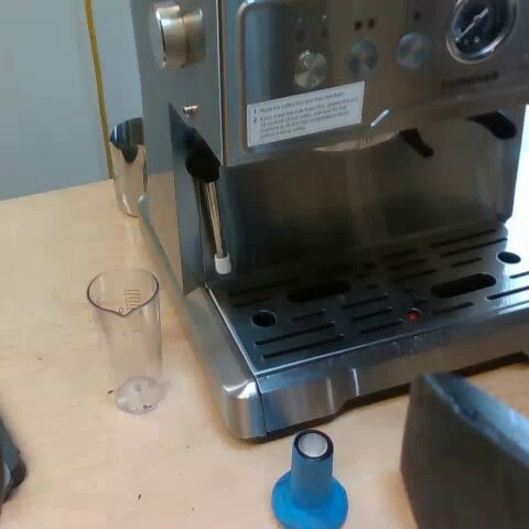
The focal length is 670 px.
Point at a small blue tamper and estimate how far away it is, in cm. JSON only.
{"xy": [310, 490], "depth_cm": 41.7}
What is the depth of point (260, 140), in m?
0.373
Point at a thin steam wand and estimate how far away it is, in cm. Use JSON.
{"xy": [215, 220], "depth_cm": 51.6}
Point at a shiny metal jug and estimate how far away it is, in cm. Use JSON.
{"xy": [127, 164], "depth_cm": 73.2}
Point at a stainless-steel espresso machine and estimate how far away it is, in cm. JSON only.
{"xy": [343, 208], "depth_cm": 56.4}
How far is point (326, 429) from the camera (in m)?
0.511
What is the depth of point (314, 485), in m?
0.412
